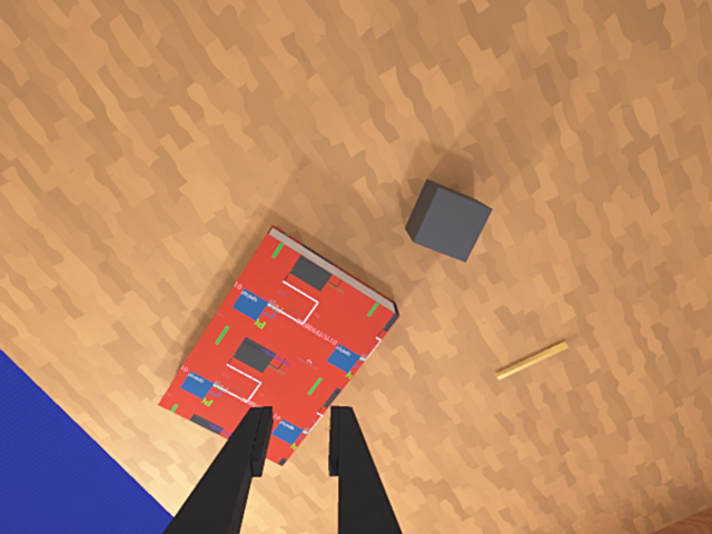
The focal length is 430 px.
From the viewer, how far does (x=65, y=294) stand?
16.18 inches

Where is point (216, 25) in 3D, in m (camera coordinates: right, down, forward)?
(-0.111, -0.193, 0.342)

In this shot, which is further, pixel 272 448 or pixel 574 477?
pixel 574 477

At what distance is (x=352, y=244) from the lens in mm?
406

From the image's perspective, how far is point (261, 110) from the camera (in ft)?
1.195

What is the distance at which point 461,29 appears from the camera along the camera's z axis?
1.148 ft

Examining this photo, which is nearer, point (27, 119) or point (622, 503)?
point (27, 119)

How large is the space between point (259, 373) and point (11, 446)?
175.2 centimetres

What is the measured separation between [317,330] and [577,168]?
28.1cm

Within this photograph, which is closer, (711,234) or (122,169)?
(122,169)

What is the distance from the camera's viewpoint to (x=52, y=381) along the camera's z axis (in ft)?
1.447

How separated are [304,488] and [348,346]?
0.214m

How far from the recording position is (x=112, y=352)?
1.421 ft

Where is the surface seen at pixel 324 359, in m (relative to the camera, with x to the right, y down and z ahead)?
(-0.030, 0.089, 0.409)

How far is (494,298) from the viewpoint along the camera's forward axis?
43.0 cm

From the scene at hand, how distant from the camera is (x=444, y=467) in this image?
498mm

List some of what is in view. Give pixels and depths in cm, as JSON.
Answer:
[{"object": "block", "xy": [446, 220], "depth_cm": 35.1}, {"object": "book", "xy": [280, 344], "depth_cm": 40.2}]

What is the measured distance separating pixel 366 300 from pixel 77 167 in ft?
0.915
